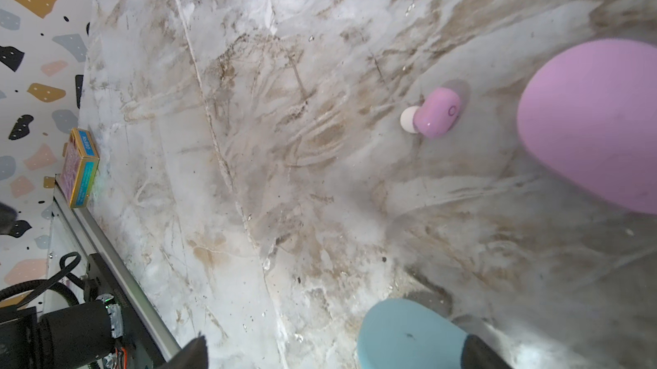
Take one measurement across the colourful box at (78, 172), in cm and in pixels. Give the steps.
Actual size ≈ 10.5 cm
Edges: (70, 207), (88, 131)
Size in the image = sqrt((88 - 70)^2 + (207 - 131)^2) = 78 px
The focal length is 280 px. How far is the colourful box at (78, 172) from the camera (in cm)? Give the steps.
Depth = focal length * actual size / size in the image = 280 * 10.5 / 78 = 37.7 cm
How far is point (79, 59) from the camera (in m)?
0.449
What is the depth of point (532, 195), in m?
0.117
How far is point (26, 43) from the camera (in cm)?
40.1
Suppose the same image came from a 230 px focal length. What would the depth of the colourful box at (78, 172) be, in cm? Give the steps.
Depth = focal length * actual size / size in the image = 230 * 10.5 / 78 = 31.0 cm
